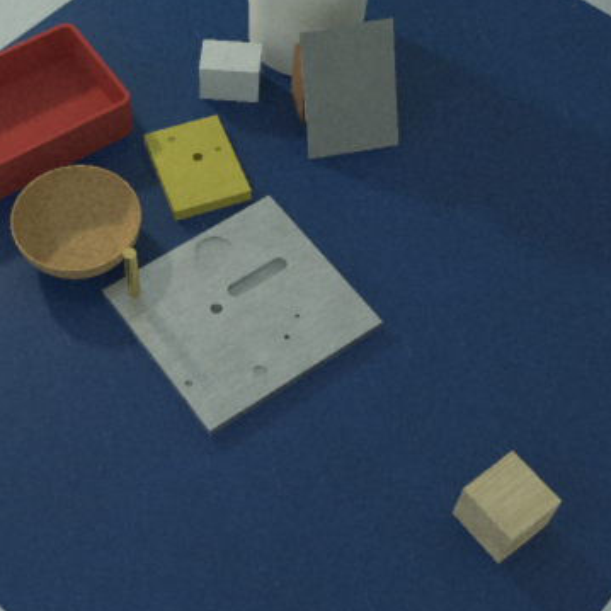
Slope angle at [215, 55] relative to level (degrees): 0
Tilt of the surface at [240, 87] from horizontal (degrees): 90
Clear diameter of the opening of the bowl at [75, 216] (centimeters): 12.2
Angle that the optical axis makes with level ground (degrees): 58
